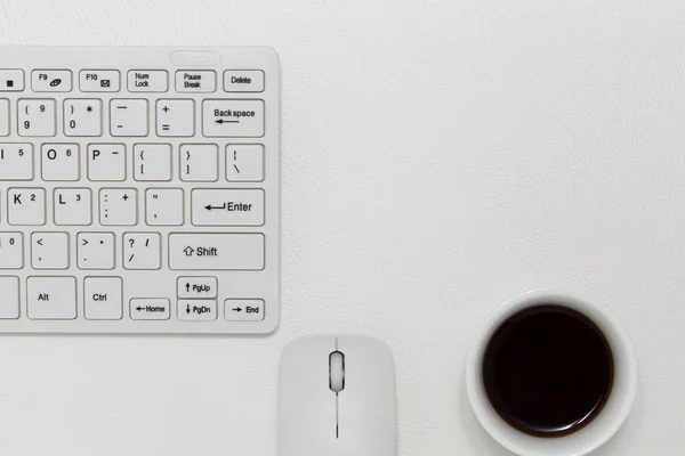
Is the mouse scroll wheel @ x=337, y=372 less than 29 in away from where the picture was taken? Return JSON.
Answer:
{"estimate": true}
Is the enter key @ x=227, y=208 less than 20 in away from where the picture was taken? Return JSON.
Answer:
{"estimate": true}
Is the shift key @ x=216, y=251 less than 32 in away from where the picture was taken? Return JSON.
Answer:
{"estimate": true}
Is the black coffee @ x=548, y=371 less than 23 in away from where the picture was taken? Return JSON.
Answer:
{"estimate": true}
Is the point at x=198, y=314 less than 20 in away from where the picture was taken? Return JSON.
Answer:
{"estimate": true}
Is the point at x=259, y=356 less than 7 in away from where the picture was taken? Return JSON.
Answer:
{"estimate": false}
